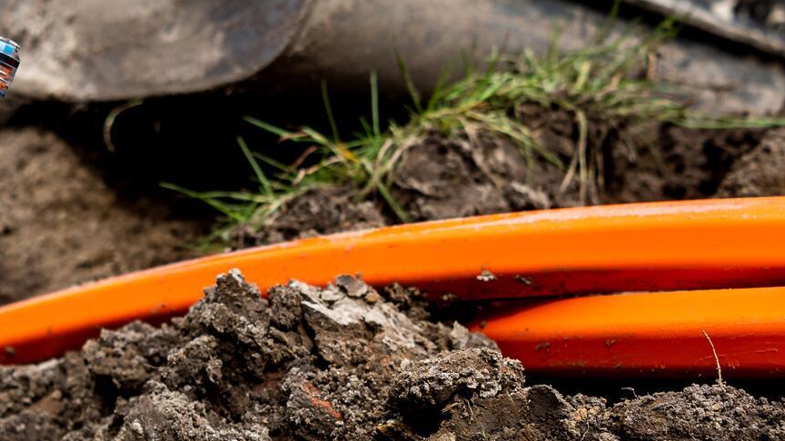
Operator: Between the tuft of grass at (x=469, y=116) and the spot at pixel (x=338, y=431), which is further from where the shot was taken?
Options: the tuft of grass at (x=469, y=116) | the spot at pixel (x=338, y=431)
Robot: the tuft of grass at (x=469, y=116)
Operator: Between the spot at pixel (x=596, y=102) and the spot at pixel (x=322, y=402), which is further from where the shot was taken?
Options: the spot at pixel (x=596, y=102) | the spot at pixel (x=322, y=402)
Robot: the spot at pixel (x=596, y=102)
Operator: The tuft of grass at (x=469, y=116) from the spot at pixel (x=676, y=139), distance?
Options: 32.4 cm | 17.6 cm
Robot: 17.6 cm
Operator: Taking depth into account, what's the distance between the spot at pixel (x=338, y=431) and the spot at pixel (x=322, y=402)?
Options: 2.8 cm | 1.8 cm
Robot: 1.8 cm
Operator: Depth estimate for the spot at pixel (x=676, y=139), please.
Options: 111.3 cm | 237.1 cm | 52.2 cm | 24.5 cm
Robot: 111.3 cm
